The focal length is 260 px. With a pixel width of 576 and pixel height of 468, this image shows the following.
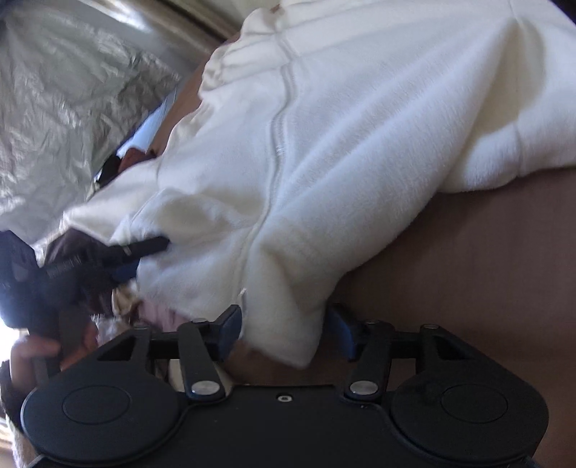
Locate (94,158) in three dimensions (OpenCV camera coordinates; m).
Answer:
(-0.722, -0.342, 0.801)

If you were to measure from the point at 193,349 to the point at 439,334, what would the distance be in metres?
0.083

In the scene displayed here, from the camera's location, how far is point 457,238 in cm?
12.6

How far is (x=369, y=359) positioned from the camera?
0.071 m

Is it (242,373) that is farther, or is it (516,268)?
(242,373)

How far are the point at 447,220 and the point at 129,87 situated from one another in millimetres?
1280

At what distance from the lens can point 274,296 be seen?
5.08 inches

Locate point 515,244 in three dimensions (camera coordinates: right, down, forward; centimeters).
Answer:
(11.9, -0.2, 10.1)

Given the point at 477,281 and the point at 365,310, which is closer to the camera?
the point at 477,281

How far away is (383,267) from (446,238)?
1.61 inches

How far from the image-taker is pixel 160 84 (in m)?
1.002

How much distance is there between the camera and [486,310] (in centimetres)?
10.4

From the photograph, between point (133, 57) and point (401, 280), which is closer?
point (401, 280)

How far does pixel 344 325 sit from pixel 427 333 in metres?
0.036

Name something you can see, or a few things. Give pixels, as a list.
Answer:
- dark garment [72, 241]
- jacket [360, 144]

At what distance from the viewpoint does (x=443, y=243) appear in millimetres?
131

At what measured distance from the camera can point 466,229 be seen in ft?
0.404

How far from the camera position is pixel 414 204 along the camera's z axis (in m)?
0.131
